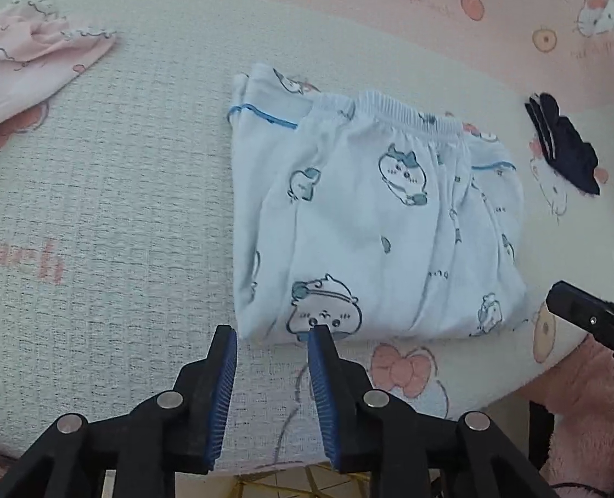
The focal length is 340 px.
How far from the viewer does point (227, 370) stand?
93 millimetres

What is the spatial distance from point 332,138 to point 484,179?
161 mm

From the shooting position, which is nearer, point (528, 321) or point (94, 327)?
point (94, 327)

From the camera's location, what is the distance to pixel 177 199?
0.170 meters

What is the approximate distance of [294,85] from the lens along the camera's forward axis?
224 mm

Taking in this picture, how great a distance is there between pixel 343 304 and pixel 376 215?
2.07 inches

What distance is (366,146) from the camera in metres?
0.188

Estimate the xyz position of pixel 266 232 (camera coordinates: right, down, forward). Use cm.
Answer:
(-1.9, -0.8, 15.9)

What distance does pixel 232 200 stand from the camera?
18.4cm

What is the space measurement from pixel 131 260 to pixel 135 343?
4.1 cm

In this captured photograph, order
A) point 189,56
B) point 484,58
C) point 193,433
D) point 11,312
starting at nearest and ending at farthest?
point 193,433 < point 11,312 < point 189,56 < point 484,58

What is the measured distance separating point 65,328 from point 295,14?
0.321 meters

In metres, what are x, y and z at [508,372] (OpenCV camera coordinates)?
(0.171, 0.102, 0.233)

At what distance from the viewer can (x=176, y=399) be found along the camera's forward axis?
0.072 m

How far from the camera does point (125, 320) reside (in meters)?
0.141

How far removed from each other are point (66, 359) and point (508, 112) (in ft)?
1.754

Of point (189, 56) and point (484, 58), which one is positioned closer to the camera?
point (189, 56)

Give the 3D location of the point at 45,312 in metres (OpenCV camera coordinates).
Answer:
(-0.124, 0.031, 0.124)

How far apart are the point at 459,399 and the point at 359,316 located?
12.4cm

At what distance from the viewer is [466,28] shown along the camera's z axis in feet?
1.432

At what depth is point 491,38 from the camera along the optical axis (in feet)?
1.537

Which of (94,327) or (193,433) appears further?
(94,327)

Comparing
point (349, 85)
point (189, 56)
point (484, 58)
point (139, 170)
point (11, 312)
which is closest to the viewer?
point (11, 312)
